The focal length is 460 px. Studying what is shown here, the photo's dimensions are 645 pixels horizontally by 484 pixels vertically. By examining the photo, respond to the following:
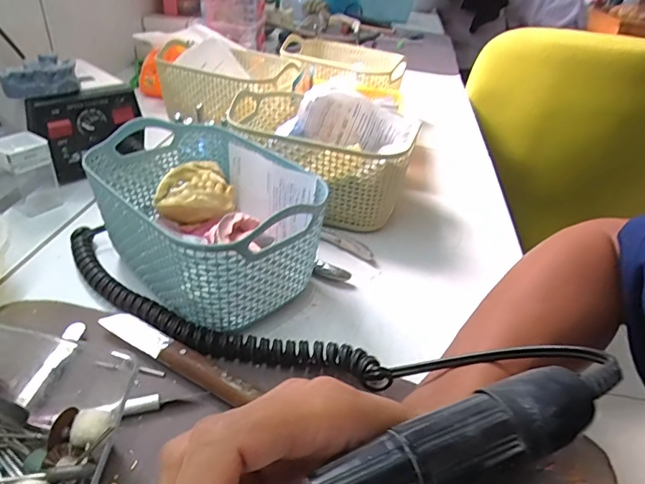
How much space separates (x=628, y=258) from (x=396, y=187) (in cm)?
18.1

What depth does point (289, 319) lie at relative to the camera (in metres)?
0.330

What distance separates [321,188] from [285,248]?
0.058 metres

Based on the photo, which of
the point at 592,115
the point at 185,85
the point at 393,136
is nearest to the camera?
the point at 393,136

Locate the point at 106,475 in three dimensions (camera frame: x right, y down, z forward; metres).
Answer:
(-0.106, 0.115, 0.225)

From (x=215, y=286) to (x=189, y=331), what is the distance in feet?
0.137

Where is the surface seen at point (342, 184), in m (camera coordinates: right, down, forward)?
(0.017, -0.049, 0.392)

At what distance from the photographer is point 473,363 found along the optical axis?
24.2 centimetres

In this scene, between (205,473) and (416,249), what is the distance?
315 mm

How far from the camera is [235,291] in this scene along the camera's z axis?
0.280 m

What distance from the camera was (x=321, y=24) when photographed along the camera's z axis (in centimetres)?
113.1

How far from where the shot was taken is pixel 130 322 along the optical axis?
0.299 metres

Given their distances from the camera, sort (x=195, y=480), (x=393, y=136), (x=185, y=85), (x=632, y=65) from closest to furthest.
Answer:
(x=195, y=480) < (x=393, y=136) < (x=185, y=85) < (x=632, y=65)

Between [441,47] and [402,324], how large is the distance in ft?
3.200

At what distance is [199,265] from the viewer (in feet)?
0.860

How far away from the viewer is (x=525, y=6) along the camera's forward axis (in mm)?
1838

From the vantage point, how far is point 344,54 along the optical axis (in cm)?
70.2

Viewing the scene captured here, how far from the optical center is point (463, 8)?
157.7 centimetres

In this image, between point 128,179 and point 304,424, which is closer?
point 304,424

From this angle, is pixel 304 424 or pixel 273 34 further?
pixel 273 34

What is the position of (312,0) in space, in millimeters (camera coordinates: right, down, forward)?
(-27, -629, 1196)

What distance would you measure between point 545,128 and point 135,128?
0.777m

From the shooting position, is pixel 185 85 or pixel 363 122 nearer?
pixel 363 122
